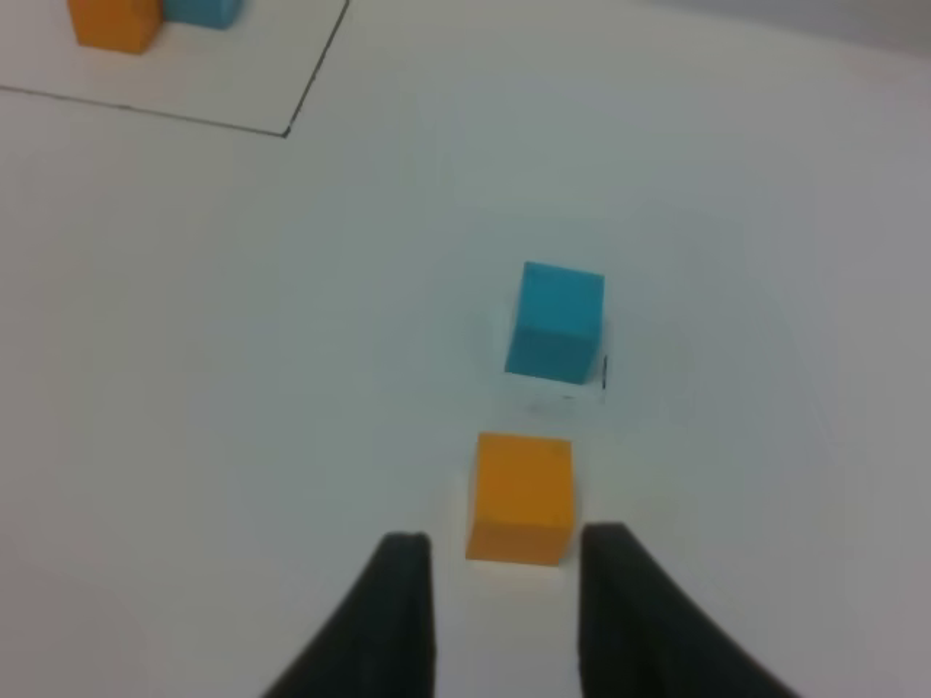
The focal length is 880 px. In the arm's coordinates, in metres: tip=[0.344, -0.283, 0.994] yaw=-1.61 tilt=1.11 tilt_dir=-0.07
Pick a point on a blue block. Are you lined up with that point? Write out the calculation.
Blue block: pixel (556, 325)
Going straight down, the gripper lands: below the picture
Offset right in the picture ≈ 0.058 m
Offset up in the picture ≈ 0.220 m
Picture right, in the arm's axes = (cos(yaw), sin(yaw)) = (cos(-1.61), sin(-1.61)) = (-0.039, -0.999)
Picture up, in the arm's axes = (-sin(yaw), cos(yaw)) = (0.999, -0.039)
Move = offset right × picture right + offset up × picture up = 0.058 × (-0.039, -0.999) + 0.220 × (0.999, -0.039) = (0.218, -0.067) m
Target = tip + move = (0.344, -0.283) + (0.218, -0.067) = (0.562, -0.350) m
Length of the move = √(0.218² + (-0.067)²) = 0.228 m
Lined up (within 0.02 m)? 0.228 ≥ 0.02, so no
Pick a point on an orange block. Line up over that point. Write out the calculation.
Orange block: pixel (522, 499)
Going straight down, the gripper lands: below the picture
Offset right in the picture ≈ 0.038 m
Offset up in the picture ≈ 0.128 m
Picture right, in the arm's axes = (cos(yaw), sin(yaw)) = (cos(-1.61), sin(-1.61)) = (-0.039, -0.999)
Picture up, in the arm's axes = (-sin(yaw), cos(yaw)) = (0.999, -0.039)
Move = offset right × picture right + offset up × picture up = 0.038 × (-0.039, -0.999) + 0.128 × (0.999, -0.039) = (0.126, -0.043) m
Target = tip + move = (0.344, -0.283) + (0.126, -0.043) = (0.470, -0.326) m
Length of the move = √(0.126² + (-0.043)²) = 0.133 m
Lined up before moving (within 0.02 m)? 0.133 ≥ 0.02, so no
